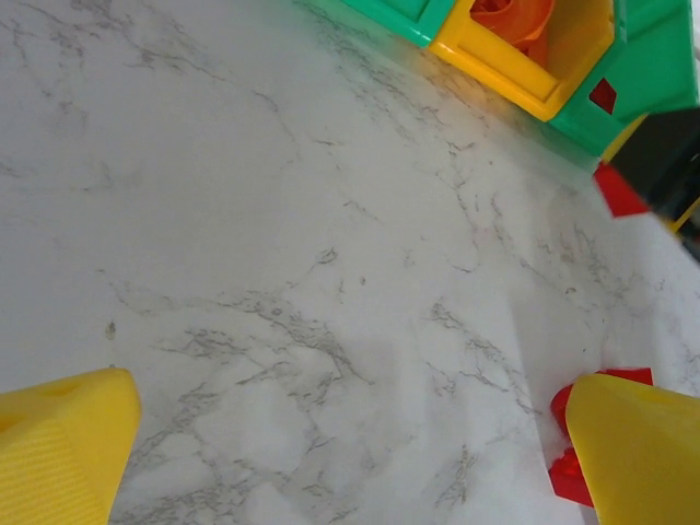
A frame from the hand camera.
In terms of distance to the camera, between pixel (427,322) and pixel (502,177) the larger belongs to pixel (502,177).
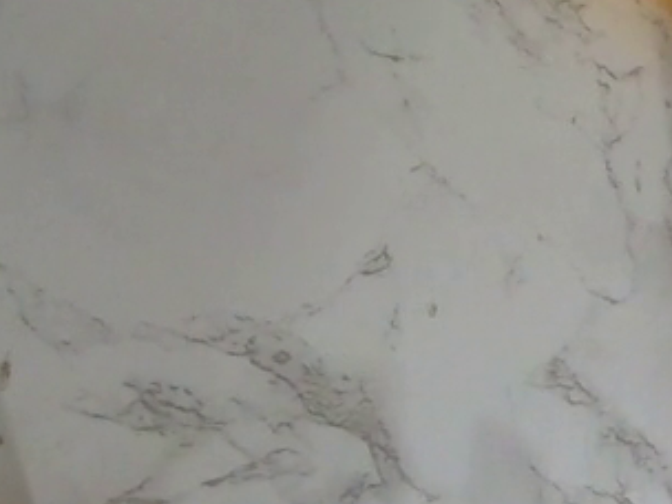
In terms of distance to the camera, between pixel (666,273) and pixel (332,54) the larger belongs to pixel (666,273).
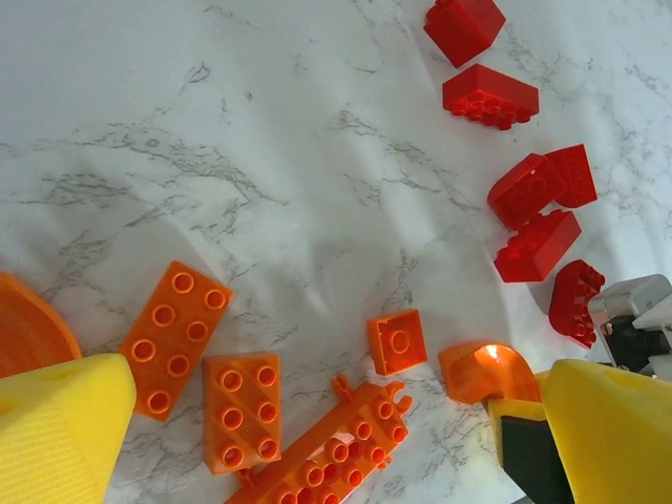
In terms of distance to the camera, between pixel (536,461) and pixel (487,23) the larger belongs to pixel (487,23).
